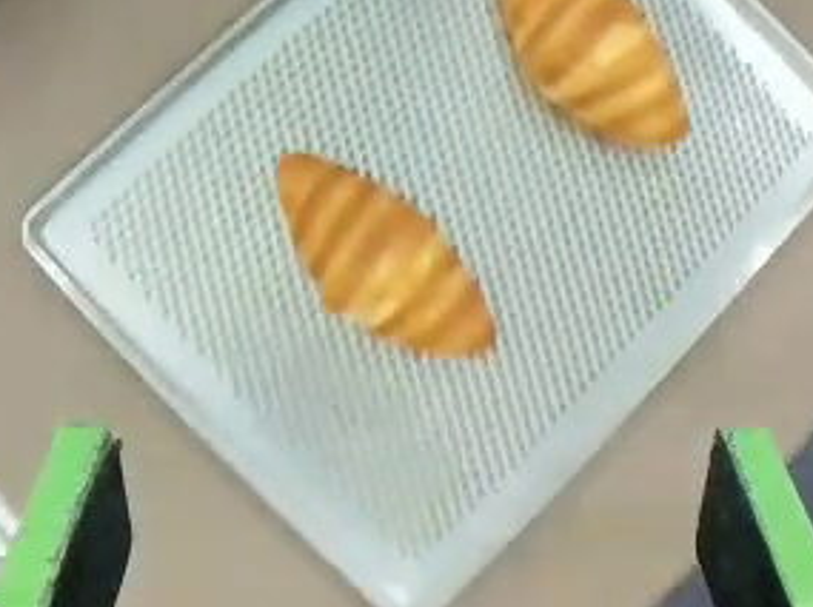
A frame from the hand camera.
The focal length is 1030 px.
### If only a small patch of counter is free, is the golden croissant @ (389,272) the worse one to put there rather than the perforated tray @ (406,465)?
no

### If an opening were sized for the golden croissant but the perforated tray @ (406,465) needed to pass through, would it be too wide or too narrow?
too narrow

